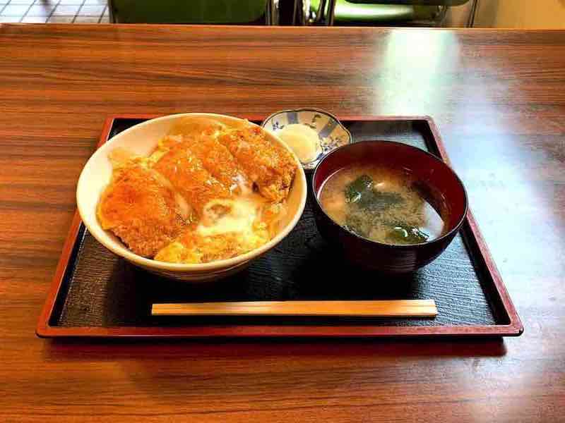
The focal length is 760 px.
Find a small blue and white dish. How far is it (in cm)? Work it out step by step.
Position in the image: (316, 123)
Endpoints: (270, 115), (352, 142)
Span in pixels = sqrt((352 - 270)^2 + (142 - 115)^2) = 86 px
True span: about 8.0 cm
Distance = focal length * true span / span in pixels = 760 * 8.0 / 86 = 70.7 cm
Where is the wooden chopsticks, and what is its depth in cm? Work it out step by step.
Position in the image: (304, 308)
Endpoints: (151, 308), (435, 308)
Span in pixels = 435 - 151 = 284 px
True span: about 20.3 cm
Distance = focal length * true span / span in pixels = 760 * 20.3 / 284 = 54.3 cm
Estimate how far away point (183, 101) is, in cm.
76.5
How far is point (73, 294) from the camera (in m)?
0.556
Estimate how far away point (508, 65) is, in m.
0.848
